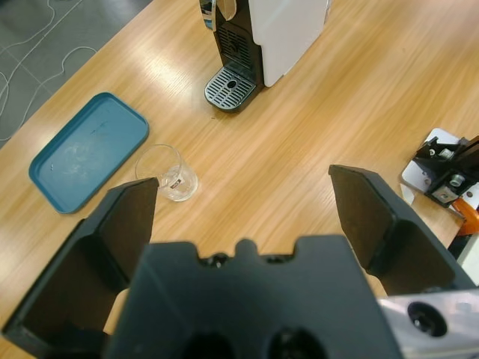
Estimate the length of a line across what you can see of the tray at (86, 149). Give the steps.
True span ≈ 24.0 cm
Edges: (45, 196), (128, 107)
Span in the image = √((128 − 45)² + (196 − 107)²) = 122 px
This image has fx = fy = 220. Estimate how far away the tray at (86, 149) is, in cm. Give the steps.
Distance = focal length × true span ÷ span in the image = 220 × 24.0 ÷ 122 = 43.3 cm
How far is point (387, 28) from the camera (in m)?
0.430
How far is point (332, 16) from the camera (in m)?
0.458
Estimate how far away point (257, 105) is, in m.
0.426
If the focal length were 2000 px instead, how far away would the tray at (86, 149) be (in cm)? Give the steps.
Distance = focal length × true span ÷ span in the image = 2000 × 24.0 ÷ 122 = 393.4 cm
